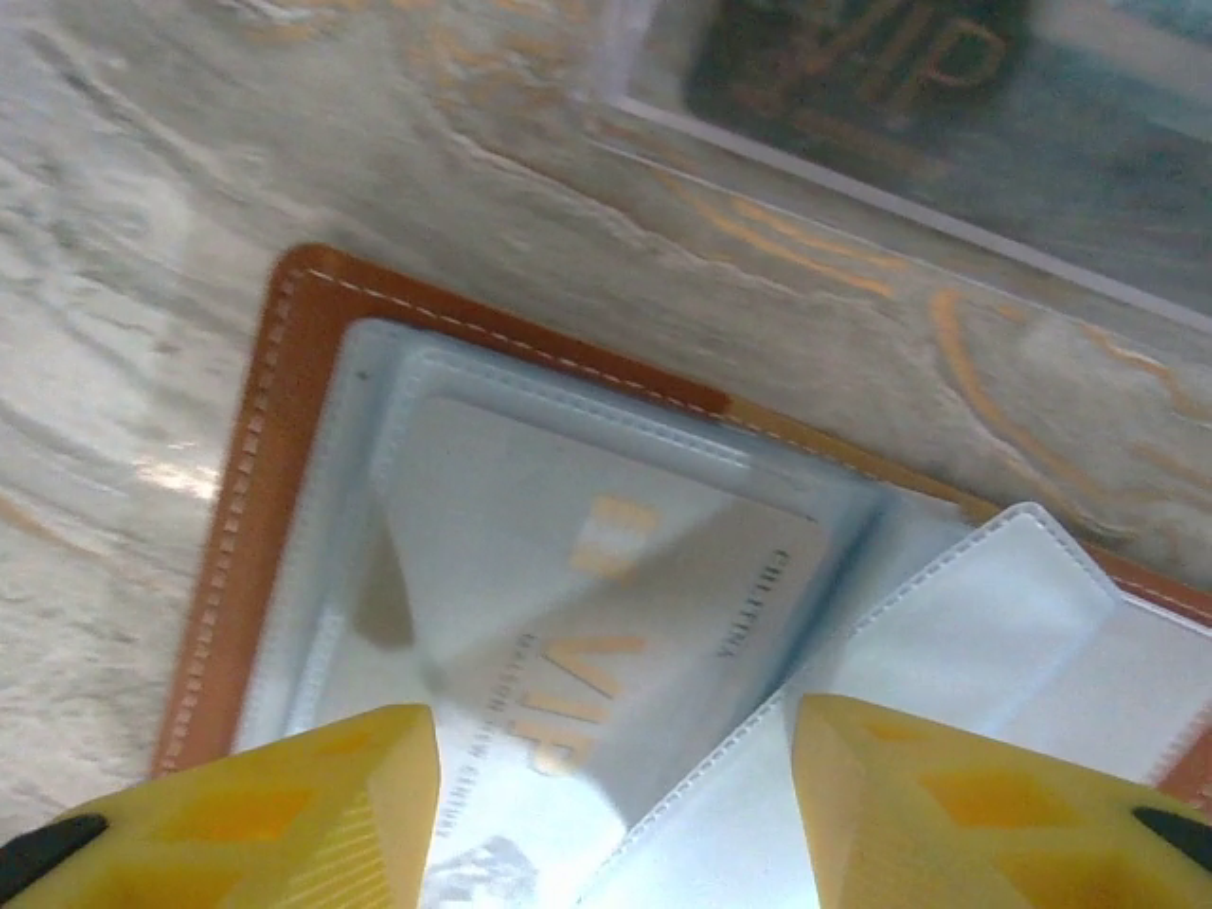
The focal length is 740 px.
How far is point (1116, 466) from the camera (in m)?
0.107
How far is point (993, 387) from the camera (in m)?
0.102
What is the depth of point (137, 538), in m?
0.104
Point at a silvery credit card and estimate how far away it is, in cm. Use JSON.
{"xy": [591, 610], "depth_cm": 10.1}
